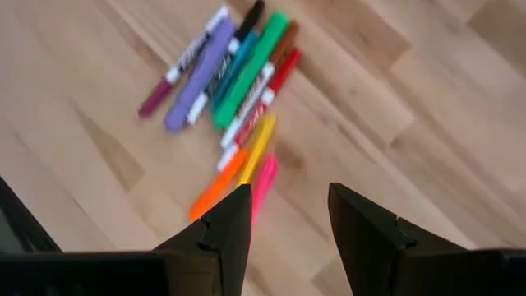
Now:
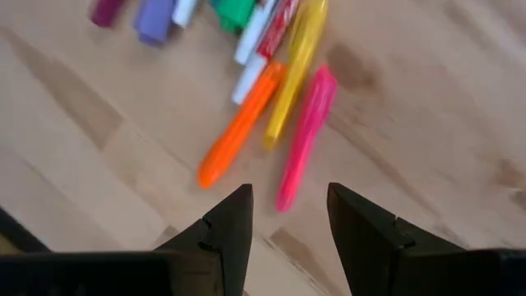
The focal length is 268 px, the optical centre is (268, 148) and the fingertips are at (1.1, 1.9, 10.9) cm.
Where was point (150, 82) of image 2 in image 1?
[167, 153]
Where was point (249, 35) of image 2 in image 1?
[229, 132]
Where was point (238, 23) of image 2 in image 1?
[224, 125]
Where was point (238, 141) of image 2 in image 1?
[217, 193]
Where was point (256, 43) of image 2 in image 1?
[233, 137]
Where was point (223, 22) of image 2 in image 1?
[215, 124]
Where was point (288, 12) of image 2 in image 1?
[252, 122]
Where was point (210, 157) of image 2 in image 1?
[198, 203]
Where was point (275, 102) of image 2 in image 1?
[242, 172]
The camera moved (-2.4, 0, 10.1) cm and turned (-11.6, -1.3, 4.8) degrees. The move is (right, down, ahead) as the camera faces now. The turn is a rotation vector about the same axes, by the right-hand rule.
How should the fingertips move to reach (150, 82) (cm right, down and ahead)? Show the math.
In image 1: (167, 153)
Lens distortion: small
Corrected for the turn = (167, 153) rotated by (11.6, 1.3, -4.8) degrees = (171, 107)
Shift in y = 107 − 82 = 25 px
Pixels from centre = 107 − 148 = -41 px
Depth = (focal length × move down − pixels from centre × move ahead) / shift = (268 × 0 − (-41) × 10.1) / 25 = (0 − (-414.1)) / 25 = 414.1 / 25 = 16.6 cm
Right of the camera = (x − centre x) × depth / focal length = (150 − 268) × 16.6 / 268 = -7.3 cm
Down from the camera = (y − centre y) × depth / focal length = (82 − 148) × 16.6 / 268 = -4.1 cm
From the fingertips = (right, down, depth) − fingertips = (-7.3, -4.1, 16.6) − (1.1, 1.9, 10.9) = (-8.4, -6.0, 5.7) cm
If I closed now, would that point be between the fingertips? no
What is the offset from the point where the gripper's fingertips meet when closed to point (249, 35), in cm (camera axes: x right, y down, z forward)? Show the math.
In image 1: (229, 132)
Lens distortion: small
Corrected for the turn = (229, 132) rotated by (11.6, 1.3, -4.8) degrees = (230, 80)
Shift in y = 80 − 35 = 45 px
Pixels from centre = 80 − 148 = -68 px
Depth = (focal length × move down − pixels from centre × move ahead) / shift = (268 × 0 − (-68) × 10.1) / 45 = (0 − (-686.8)) / 45 = 686.8 / 45 = 15.3 cm
Right of the camera = (x − centre x) × depth / focal length = (249 − 268) × 15.3 / 268 = -1.1 cm
Down from the camera = (y − centre y) × depth / focal length = (35 − 148) × 15.3 / 268 = -6.5 cm
From the fingertips = (right, down, depth) − fingertips = (-1.1, -6.5, 15.3) − (1.1, 1.9, 10.9) = (-2.2, -8.4, 4.4) cm
If I closed now, would that point be between the fingertips? no
